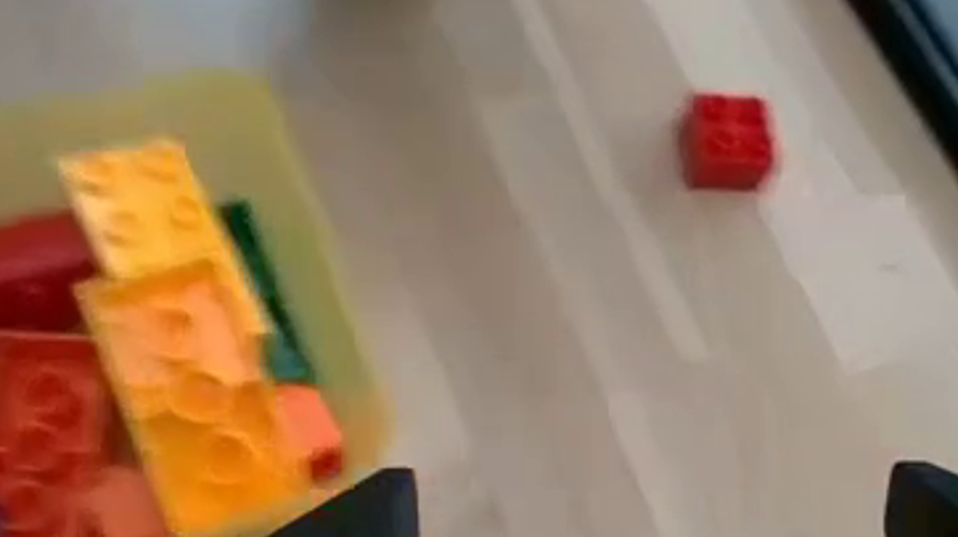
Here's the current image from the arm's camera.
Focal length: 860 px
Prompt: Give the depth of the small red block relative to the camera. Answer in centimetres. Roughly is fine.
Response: 32 cm

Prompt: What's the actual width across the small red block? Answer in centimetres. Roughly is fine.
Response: 4 cm

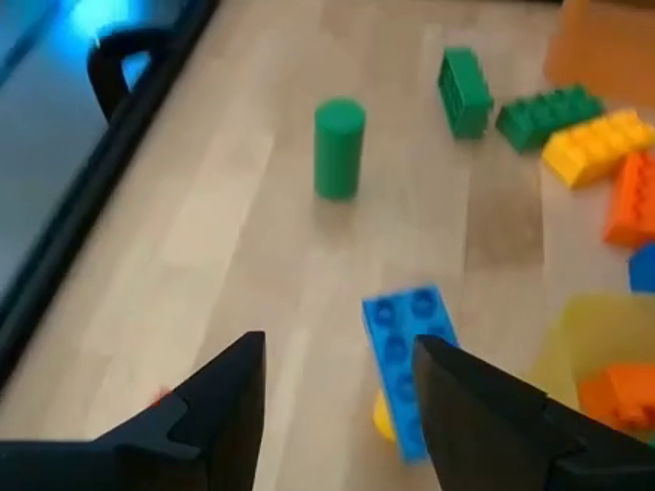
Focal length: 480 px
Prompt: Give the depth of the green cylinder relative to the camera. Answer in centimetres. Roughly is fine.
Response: 29 cm

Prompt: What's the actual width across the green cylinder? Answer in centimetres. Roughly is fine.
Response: 3 cm

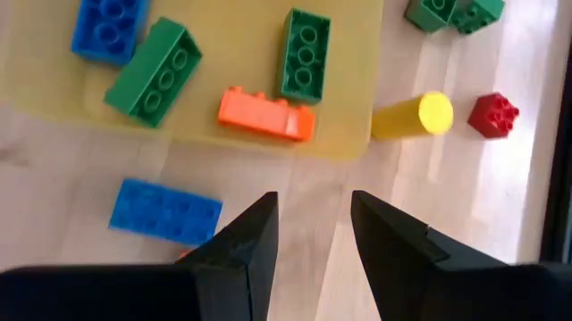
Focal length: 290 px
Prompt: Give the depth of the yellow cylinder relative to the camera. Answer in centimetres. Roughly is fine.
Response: 20 cm

